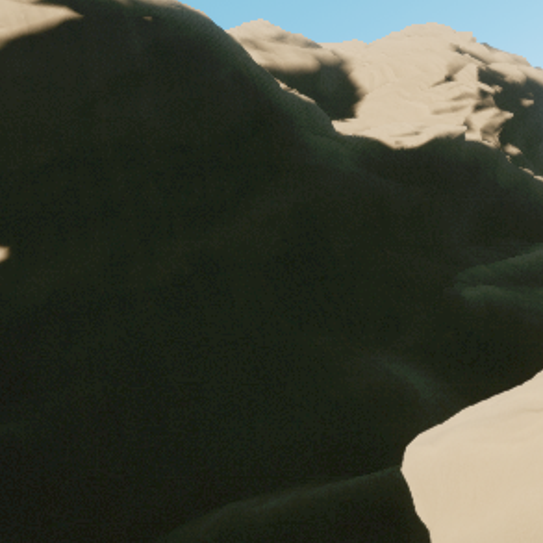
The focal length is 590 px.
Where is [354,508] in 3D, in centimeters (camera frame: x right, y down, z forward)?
(347, 1053, 3116)

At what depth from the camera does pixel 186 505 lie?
2449 cm

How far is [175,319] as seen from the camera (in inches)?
1114

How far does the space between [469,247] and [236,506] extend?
27.6 m

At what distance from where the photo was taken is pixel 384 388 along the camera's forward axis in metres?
30.6

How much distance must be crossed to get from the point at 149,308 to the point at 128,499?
312 inches

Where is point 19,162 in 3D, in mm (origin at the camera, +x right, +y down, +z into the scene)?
(-11981, -5121, 26314)

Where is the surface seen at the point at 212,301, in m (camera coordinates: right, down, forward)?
(-3.09, 1.31, 30.26)

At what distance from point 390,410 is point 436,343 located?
1039cm

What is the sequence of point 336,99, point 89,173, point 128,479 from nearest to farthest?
point 128,479 → point 89,173 → point 336,99

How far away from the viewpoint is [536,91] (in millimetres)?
73029

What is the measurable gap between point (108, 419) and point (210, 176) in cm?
1375

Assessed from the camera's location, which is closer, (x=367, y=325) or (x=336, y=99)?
(x=367, y=325)

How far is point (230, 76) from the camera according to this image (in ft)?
122

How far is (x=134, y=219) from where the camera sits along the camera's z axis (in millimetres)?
28734

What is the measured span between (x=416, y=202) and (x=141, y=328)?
25.9m

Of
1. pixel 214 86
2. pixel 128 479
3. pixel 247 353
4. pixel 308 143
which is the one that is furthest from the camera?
pixel 308 143

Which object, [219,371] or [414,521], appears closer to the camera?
[219,371]

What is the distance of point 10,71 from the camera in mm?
25848

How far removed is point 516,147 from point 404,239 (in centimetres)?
2330

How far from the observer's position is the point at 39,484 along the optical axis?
78.4 ft

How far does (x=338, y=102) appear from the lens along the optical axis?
70327 millimetres

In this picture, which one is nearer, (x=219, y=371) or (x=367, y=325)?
(x=219, y=371)
